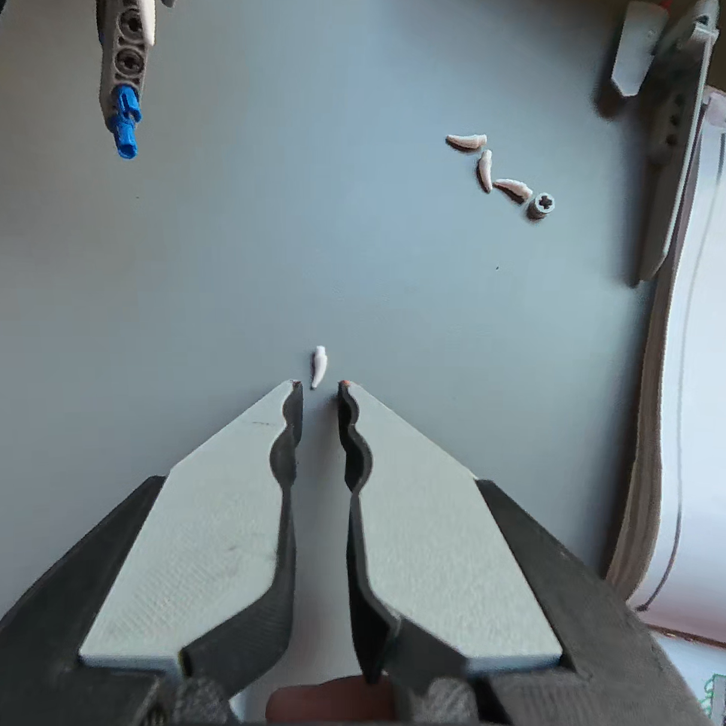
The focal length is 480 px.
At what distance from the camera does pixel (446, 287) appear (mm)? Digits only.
172

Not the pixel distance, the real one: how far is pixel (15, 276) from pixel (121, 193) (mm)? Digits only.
42

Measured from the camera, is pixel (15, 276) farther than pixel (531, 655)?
Yes

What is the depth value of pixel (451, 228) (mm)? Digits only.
177

